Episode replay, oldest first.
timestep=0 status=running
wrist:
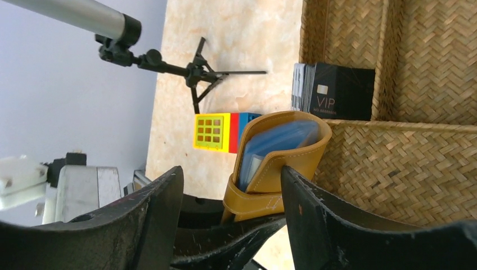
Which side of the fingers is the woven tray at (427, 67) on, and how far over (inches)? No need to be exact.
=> Roughly 8 inches to the right.
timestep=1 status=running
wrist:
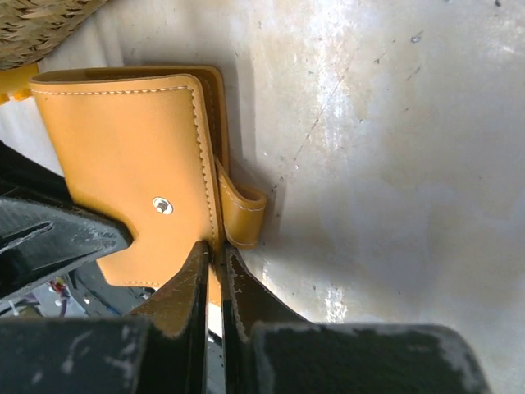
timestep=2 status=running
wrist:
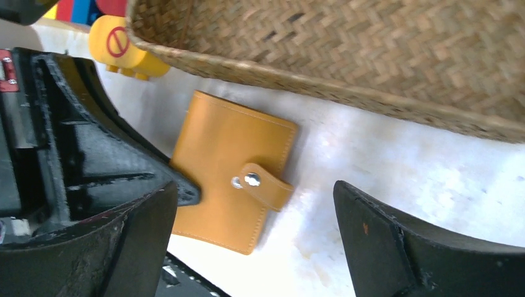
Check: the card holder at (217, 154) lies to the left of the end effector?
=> Yes
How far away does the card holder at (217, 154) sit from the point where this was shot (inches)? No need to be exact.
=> Somewhere near 7 inches.
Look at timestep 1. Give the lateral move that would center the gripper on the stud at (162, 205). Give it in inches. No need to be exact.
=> That's 1 inch to the left.
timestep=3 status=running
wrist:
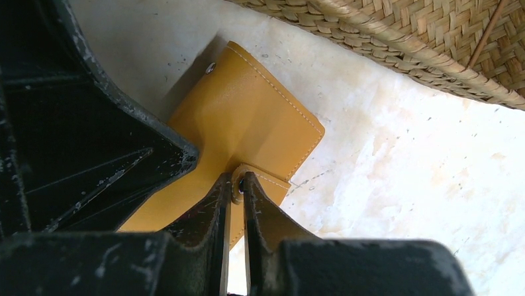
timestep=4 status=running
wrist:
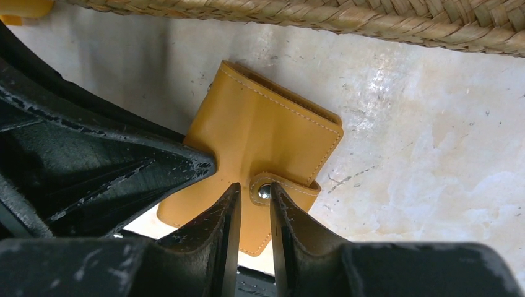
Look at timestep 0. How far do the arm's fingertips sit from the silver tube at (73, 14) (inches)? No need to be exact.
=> 9 inches from the fingertips.
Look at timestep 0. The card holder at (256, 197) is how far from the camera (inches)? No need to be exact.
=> 7 inches from the camera.
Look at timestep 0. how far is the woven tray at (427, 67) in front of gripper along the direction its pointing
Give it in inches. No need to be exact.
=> That'd be 5 inches.
